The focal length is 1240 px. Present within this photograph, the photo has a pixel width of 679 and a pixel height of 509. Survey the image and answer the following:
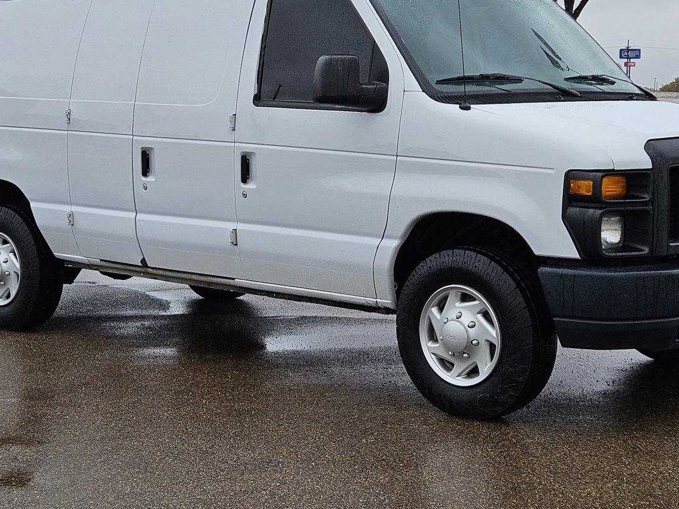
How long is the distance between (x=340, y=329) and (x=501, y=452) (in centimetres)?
297

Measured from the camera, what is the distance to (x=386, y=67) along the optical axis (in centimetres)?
605

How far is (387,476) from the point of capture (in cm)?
503

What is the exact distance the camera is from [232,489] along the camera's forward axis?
4.85m

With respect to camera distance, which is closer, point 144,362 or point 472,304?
point 472,304

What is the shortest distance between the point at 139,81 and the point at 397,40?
70.2 inches

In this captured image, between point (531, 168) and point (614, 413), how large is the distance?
55.7 inches

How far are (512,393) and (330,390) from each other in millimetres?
1196

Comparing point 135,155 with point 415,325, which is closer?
point 415,325

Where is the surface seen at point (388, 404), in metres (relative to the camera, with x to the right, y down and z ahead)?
(0.25, 0.75, 6.23)

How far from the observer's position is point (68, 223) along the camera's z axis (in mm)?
7552

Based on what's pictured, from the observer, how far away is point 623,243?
17.8 ft

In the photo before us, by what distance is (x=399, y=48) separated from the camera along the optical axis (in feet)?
19.8

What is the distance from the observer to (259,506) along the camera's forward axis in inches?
184

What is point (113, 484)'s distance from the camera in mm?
4918

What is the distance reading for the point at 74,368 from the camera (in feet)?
23.1

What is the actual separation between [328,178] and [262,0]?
3.70 ft

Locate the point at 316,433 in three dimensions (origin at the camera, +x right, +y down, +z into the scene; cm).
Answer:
(-11, 82, 570)

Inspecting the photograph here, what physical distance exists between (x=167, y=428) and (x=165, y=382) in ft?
3.06

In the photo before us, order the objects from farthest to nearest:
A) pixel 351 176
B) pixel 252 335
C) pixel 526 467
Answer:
pixel 252 335 > pixel 351 176 > pixel 526 467

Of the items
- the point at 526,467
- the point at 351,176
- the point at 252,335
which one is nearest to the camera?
the point at 526,467

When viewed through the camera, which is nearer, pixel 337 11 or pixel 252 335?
pixel 337 11

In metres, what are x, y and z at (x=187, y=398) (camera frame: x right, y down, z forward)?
(-0.78, 0.74, 6.35)
